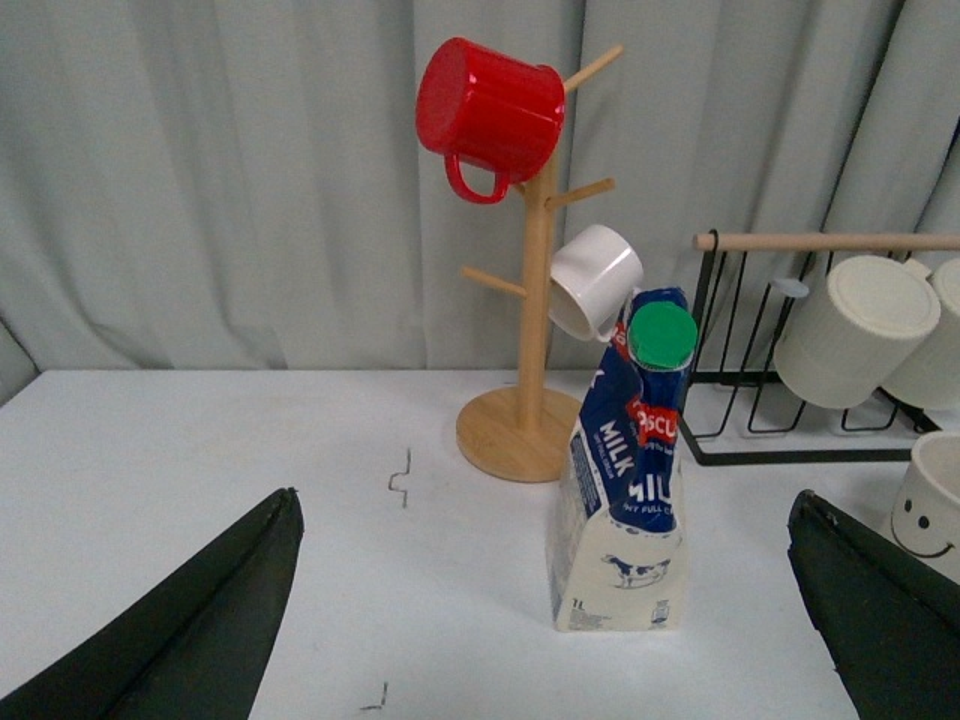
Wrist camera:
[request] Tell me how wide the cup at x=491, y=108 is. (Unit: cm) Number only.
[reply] 8.8
